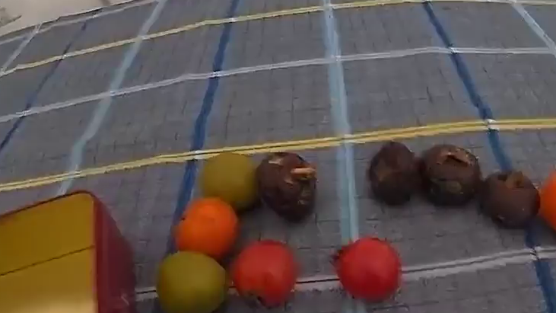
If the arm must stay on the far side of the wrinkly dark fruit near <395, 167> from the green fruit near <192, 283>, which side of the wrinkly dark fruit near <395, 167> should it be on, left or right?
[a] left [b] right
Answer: b
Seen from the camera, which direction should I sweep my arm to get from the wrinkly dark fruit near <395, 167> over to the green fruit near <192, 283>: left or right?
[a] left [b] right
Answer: a
